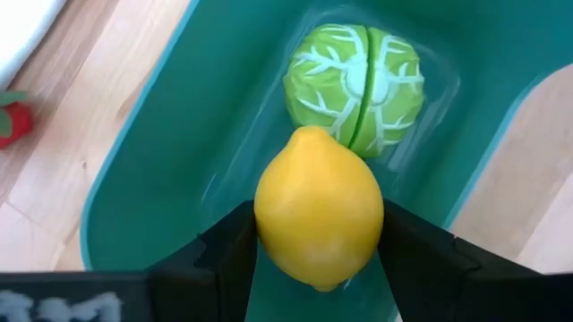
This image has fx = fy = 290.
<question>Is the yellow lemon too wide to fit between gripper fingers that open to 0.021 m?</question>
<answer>yes</answer>
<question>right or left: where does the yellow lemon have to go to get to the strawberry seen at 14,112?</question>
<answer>left</answer>
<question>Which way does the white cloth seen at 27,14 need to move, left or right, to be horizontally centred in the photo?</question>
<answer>right</answer>
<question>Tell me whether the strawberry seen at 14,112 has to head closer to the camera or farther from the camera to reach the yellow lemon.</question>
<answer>closer</answer>
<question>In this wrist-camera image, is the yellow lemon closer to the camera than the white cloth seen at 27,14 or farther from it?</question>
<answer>closer</answer>
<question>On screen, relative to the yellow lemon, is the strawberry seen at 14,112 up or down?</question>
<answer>up</answer>
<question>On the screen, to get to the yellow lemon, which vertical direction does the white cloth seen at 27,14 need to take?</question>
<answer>down</answer>
